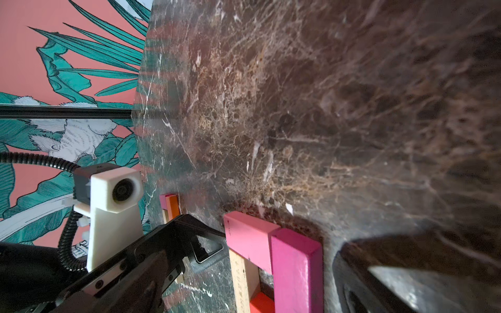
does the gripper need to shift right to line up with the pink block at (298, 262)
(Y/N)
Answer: Y
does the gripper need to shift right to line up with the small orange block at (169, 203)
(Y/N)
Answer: N
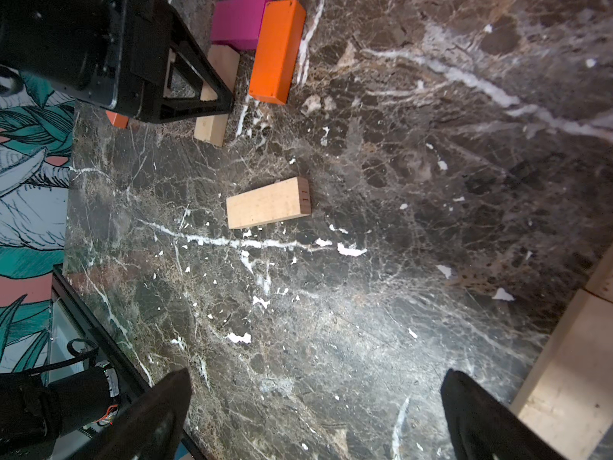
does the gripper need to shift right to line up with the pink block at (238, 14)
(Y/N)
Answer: N
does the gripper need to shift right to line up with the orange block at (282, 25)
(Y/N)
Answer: N
